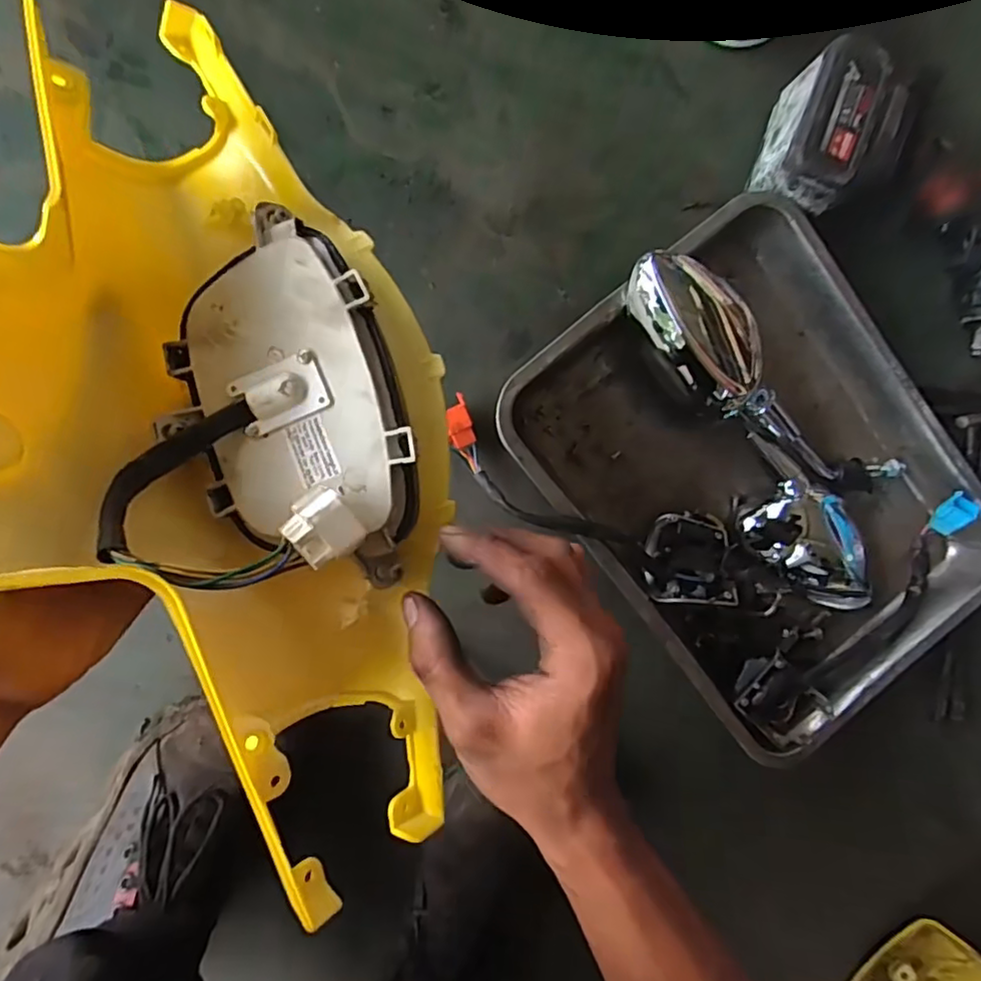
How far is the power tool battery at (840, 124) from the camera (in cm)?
47.3
